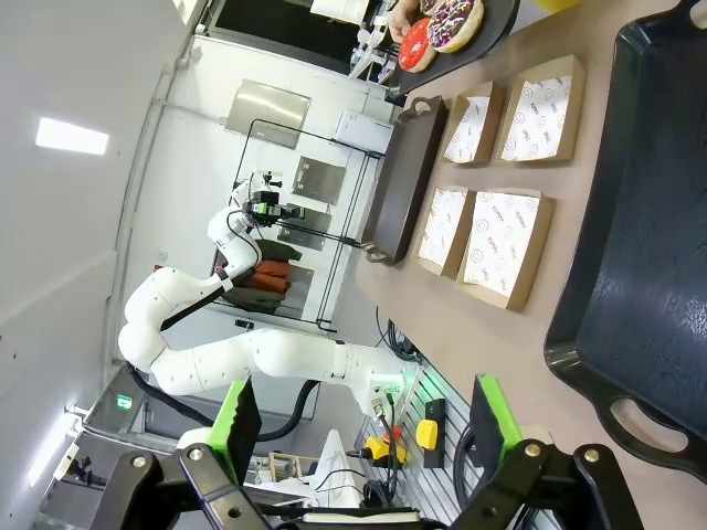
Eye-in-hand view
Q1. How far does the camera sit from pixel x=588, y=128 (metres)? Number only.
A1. 0.392

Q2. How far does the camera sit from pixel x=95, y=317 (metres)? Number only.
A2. 3.185

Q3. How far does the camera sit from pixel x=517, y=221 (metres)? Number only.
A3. 0.482

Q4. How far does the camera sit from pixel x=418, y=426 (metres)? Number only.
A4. 0.869

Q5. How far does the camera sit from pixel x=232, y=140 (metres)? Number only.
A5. 3.896

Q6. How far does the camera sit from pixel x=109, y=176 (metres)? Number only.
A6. 2.936

